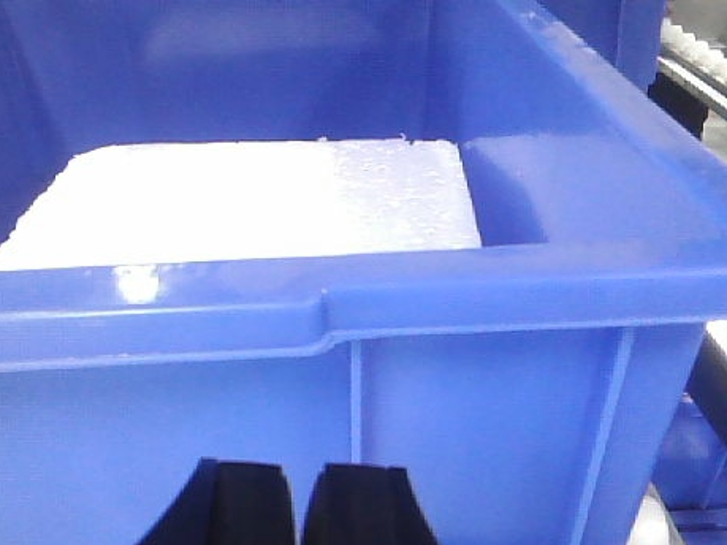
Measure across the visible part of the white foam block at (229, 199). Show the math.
Actual size ≈ 24.3 cm
Endpoints: (29, 209), (466, 189)
Apparent size = √((466 − 29)² + (209 − 189)²) = 437 px
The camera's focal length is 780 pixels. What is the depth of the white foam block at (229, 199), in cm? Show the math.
Distance = focal length × actual size ÷ apparent size = 780 × 24.3 ÷ 437 = 43.4 cm
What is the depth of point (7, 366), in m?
0.17
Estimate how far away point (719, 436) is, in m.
0.37
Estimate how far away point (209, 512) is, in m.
0.10
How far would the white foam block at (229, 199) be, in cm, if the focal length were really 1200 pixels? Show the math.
Distance = focal length × actual size ÷ apparent size = 1200 × 24.3 ÷ 437 = 66.7 cm
